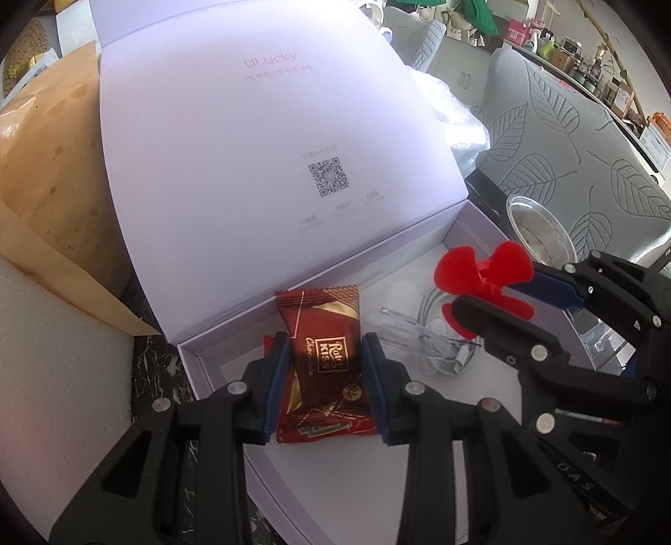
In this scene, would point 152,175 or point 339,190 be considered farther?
point 339,190

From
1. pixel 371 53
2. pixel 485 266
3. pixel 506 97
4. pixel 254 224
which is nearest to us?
pixel 485 266

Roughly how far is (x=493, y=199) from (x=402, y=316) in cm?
22.5

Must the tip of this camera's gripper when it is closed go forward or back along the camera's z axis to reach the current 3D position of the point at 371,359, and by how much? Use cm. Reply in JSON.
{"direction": "back", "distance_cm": 3.3}

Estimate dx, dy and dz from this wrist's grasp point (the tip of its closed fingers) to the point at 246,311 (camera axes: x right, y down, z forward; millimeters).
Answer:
(-40, -14, -7)

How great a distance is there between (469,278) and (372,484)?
140 millimetres

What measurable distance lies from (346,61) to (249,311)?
0.579 ft

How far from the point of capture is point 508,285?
0.10 metres

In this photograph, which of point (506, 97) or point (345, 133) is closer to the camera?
point (345, 133)

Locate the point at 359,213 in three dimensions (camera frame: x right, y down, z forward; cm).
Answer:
(1.8, -3.2, 14.2)

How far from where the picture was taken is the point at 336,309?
12.8 centimetres

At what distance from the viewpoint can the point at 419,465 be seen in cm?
4.6

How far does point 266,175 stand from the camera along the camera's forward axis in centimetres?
12.3

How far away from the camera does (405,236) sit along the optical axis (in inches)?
6.39

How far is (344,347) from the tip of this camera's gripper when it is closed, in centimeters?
1.6

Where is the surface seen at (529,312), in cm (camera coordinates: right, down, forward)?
(8.9, 1.9, 8.6)

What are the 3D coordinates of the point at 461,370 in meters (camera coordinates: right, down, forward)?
(0.100, 0.074, 0.161)

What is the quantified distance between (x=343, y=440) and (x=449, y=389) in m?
0.08

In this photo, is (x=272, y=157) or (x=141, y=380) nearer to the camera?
(x=272, y=157)

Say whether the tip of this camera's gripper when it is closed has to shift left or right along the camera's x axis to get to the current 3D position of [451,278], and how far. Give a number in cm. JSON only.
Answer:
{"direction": "right", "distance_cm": 5.7}

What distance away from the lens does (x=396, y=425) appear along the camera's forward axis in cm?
6.5

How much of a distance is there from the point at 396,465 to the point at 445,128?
25.2cm

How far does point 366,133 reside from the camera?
0.14m

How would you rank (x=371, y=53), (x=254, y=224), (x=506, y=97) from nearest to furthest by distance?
(x=254, y=224) → (x=371, y=53) → (x=506, y=97)

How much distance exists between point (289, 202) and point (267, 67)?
0.09 m

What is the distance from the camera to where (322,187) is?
0.439 feet

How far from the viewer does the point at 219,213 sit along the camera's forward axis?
0.12 metres
